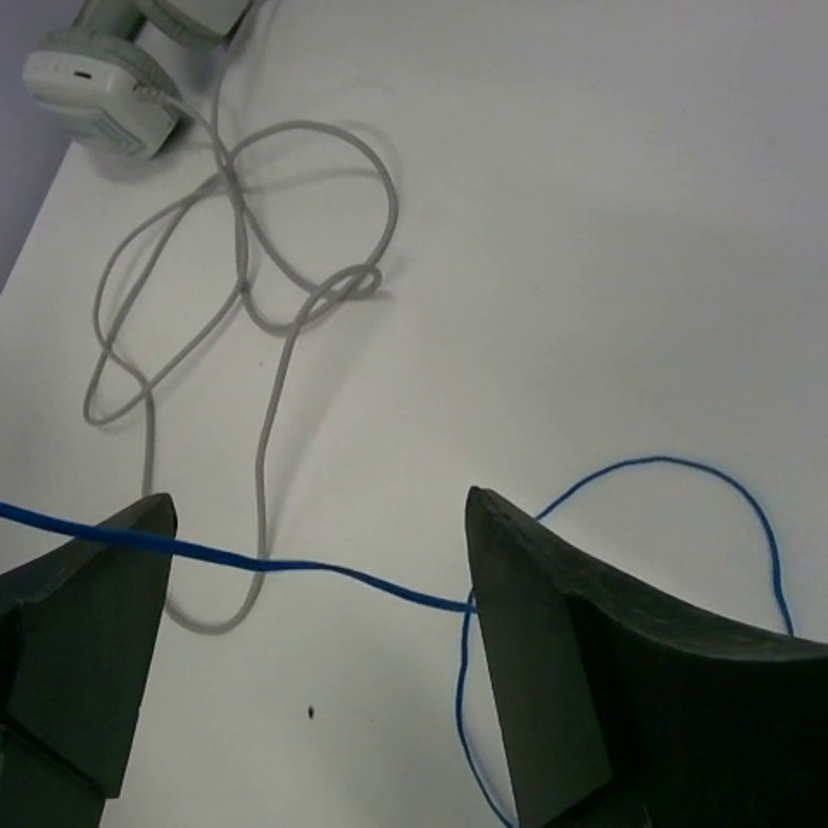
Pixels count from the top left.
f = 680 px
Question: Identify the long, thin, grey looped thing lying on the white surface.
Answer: It is a grey cable.

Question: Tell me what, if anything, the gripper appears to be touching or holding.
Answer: The gripper seems to be touching a thin blue cord that runs across its fingers, though it isn't clamped between them.

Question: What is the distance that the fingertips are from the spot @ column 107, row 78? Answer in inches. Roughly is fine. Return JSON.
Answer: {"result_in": 15}

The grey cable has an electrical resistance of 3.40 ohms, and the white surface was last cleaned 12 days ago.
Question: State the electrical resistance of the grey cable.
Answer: The grey cable has an electrical resistance of 3.40 ohms.

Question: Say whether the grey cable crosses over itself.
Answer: Yes, the grey cable loops and crosses over itself.

